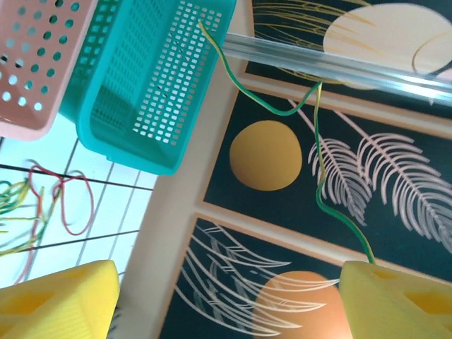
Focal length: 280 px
Based on the image, should the gripper go right or left to line up with the pink basket at pixel (43, 32)?
Answer:
left
If the robot's other arm moved the teal basket at pixel (137, 88) into line with this gripper, toward which side of the image would it move it?
Answer:
right
Advancing 0.9 m: do the gripper fingertips stop short of the teal basket at pixel (137, 88)?
Answer:
no
Say the robot moves its gripper 0.08 m forward in the direction it's pointing. Would the fingertips end up past where they'd be level with the pink basket at pixel (43, 32)?
Answer:
no
